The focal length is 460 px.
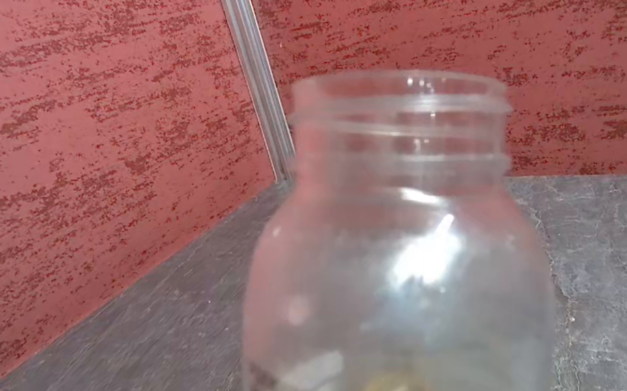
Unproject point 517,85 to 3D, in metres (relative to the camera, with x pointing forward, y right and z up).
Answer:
(0.577, 0.274, 0.138)

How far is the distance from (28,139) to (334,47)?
0.400 meters

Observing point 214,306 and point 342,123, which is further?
point 214,306

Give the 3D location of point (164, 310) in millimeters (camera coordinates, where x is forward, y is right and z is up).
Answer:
(527, -151, -114)

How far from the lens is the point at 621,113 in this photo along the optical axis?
1.699ft

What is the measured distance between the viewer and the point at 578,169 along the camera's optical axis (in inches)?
22.65

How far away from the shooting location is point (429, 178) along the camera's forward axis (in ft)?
0.201

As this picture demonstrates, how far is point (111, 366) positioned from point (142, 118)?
30.7cm

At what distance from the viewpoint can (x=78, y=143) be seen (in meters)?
0.588

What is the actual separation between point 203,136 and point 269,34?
0.191 metres

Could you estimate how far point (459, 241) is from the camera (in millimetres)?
60

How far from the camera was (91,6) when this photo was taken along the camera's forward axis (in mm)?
598

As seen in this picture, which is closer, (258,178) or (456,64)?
(456,64)

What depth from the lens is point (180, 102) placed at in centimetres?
69.7

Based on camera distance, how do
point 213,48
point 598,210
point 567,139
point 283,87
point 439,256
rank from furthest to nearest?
point 283,87
point 213,48
point 567,139
point 598,210
point 439,256

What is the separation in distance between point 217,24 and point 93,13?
0.192m

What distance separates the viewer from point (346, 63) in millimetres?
715

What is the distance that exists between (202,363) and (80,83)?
13.76 inches

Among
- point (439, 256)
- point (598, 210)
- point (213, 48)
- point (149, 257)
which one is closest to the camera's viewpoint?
point (439, 256)

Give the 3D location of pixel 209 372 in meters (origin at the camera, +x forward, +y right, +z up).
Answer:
(0.408, -0.082, -0.139)

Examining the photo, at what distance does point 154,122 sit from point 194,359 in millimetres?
341

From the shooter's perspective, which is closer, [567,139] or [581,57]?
[581,57]

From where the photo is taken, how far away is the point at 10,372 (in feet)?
1.667
